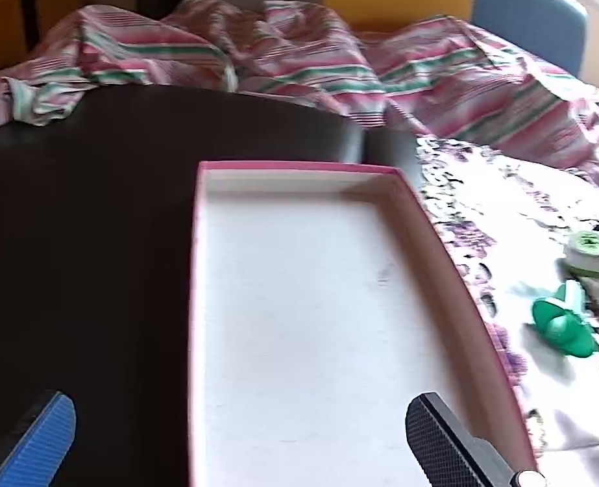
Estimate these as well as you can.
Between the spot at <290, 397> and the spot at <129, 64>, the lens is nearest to the spot at <290, 397>.
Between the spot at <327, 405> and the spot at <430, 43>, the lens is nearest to the spot at <327, 405>.
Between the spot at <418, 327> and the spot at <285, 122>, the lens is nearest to the spot at <418, 327>.
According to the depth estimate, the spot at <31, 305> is 0.24 metres from the camera.
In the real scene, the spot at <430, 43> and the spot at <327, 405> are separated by 0.78 metres, point to point.
